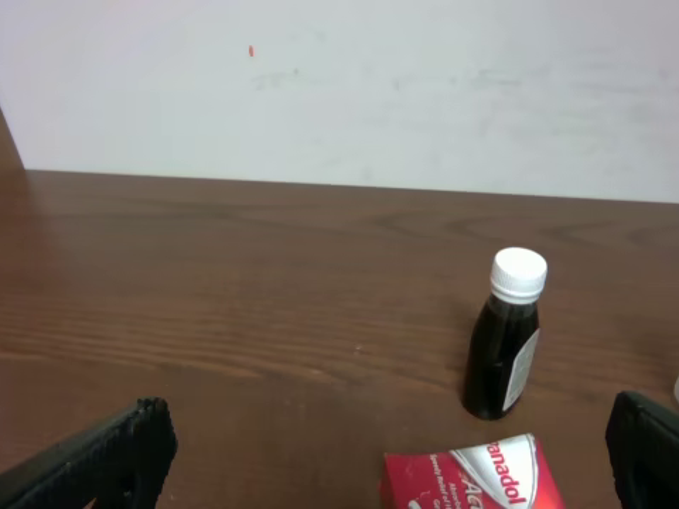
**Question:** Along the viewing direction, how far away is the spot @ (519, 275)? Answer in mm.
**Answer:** 245 millimeters

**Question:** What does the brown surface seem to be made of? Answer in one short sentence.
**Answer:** It seems to be made of wood, or something with a wood-grain finish.

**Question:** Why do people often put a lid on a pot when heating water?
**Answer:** To make it boil faster.

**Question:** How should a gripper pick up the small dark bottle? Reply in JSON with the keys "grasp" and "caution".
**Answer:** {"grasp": "Close the fingers gently around the sides of the body and lift straight up", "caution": "Keep it upright and avoid knocking it over or twisting the lid"}

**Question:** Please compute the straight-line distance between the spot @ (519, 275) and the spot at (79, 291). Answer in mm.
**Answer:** 384 millimeters

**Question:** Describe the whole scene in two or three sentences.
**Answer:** A small dark bottle with a white top stands on a brown wood-grain surface, with a red and white package in front of it at the bottom of the view. A pale wall runs along the back, and dark gripper fingers show at the lower left and right. Most of the left side of the surface is empty.

